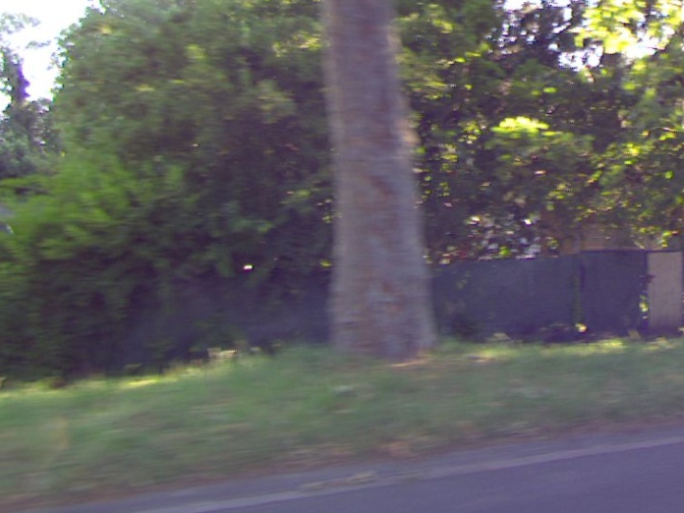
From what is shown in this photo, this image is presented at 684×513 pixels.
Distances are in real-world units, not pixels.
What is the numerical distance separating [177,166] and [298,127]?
1.74 metres

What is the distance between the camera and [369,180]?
23.9 feet

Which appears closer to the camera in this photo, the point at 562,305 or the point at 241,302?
the point at 241,302

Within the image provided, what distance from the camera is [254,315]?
14.0 m

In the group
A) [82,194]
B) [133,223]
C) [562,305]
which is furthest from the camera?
[562,305]

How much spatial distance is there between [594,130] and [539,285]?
2913 millimetres

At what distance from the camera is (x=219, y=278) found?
13.2 meters

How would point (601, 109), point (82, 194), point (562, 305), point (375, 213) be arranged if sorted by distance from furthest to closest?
point (601, 109), point (562, 305), point (82, 194), point (375, 213)

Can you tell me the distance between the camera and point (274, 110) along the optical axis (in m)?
11.6

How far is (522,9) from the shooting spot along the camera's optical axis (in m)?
21.0

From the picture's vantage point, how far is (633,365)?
7.15 meters

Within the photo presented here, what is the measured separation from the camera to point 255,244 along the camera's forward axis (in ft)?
44.7

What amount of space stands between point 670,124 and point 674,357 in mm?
10207

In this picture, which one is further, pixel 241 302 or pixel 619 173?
pixel 619 173

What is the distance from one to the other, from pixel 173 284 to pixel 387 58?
266 inches

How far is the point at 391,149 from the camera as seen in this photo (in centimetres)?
733

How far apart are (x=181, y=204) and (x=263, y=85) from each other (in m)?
1.80

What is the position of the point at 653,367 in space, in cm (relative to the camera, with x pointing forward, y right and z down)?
(714, 236, 81)

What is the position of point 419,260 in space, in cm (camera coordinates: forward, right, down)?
(759, 62, 3)

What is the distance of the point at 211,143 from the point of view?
12.6m

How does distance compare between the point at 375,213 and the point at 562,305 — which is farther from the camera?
the point at 562,305

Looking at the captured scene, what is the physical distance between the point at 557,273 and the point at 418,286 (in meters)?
8.70

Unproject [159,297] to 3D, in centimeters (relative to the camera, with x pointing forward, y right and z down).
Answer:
(1326, -233, 50)
